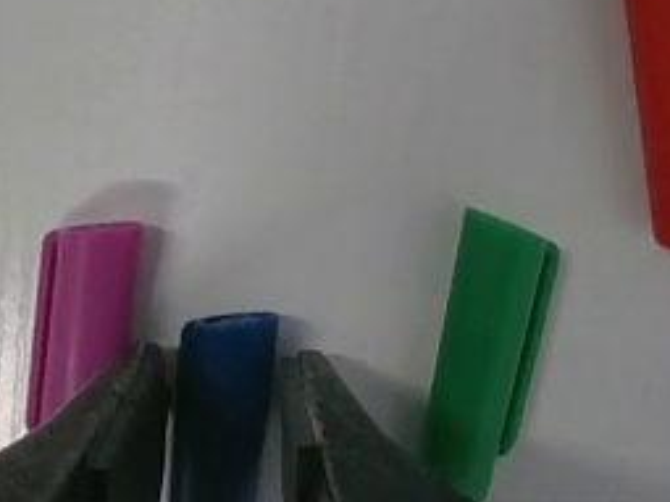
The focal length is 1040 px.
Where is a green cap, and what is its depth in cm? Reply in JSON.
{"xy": [508, 266], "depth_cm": 13.7}
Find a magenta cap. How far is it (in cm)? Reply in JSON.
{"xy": [88, 272], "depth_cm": 14.0}
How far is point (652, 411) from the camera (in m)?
0.15
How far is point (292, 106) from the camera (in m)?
0.14
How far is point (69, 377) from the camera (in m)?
0.14
